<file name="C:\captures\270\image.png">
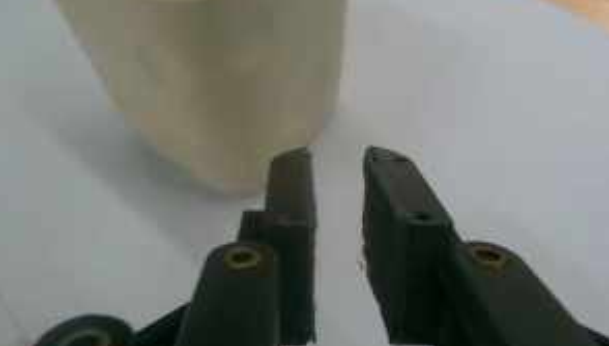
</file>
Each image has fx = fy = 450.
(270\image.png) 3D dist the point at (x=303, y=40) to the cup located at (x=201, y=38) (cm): 4.1
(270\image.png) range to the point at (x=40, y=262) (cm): 18.3
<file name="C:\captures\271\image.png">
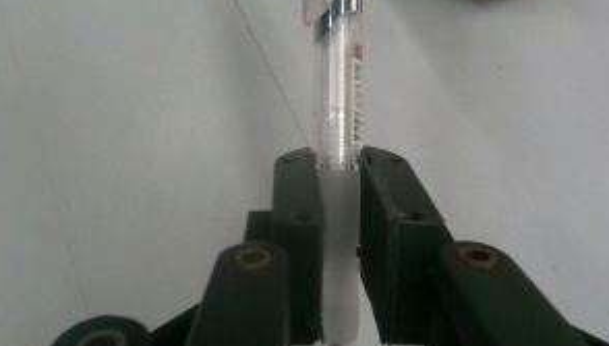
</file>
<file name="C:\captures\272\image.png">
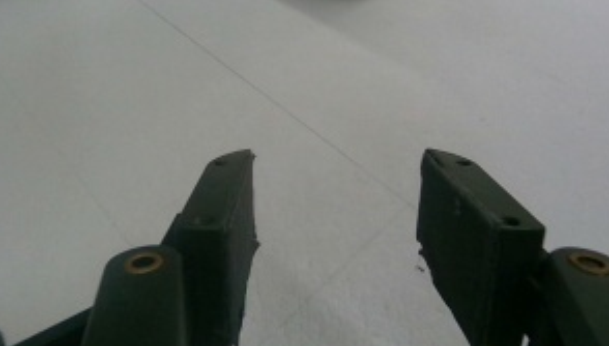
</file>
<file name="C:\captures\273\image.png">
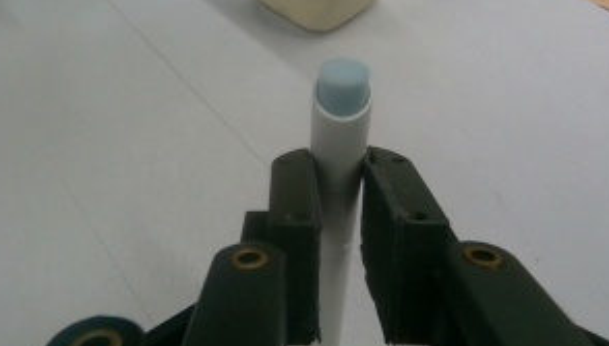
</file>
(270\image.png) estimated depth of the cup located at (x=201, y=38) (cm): 11.2
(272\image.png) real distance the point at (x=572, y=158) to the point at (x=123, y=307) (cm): 19.5
